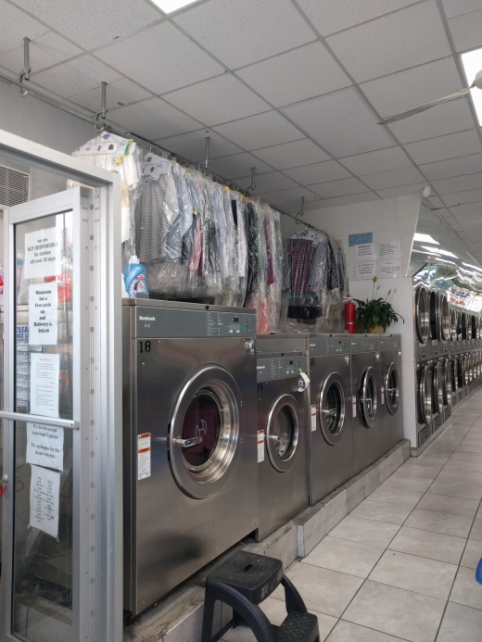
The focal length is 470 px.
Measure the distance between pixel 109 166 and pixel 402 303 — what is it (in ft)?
11.9

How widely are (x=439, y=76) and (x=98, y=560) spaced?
3052 millimetres

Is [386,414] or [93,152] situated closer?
[93,152]

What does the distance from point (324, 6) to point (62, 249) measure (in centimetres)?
164

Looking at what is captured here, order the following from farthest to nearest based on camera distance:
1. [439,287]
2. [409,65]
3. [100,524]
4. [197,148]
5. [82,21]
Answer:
[439,287] → [197,148] → [409,65] → [82,21] → [100,524]

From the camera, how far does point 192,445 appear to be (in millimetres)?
2107

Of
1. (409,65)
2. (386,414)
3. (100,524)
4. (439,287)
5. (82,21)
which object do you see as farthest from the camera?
(439,287)

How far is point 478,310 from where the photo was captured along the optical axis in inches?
397

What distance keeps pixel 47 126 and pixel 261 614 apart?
116 inches

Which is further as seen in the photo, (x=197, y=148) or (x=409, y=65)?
(x=197, y=148)

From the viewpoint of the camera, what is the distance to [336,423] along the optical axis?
3588 mm

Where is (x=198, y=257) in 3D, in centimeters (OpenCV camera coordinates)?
(-27, -40, 299)

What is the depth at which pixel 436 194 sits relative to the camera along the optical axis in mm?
5094

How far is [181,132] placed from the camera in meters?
3.49

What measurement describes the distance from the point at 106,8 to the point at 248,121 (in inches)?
52.9

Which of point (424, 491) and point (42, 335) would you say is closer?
point (42, 335)

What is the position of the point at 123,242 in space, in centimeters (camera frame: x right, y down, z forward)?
(-62, -41, 248)

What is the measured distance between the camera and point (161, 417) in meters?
1.87

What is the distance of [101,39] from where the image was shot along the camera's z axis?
2387 mm

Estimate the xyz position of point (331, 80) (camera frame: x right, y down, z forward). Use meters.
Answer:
(0.54, -1.43, 2.80)

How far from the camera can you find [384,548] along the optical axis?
288 centimetres

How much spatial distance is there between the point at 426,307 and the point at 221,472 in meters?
4.36

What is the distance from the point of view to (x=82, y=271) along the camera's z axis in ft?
5.34
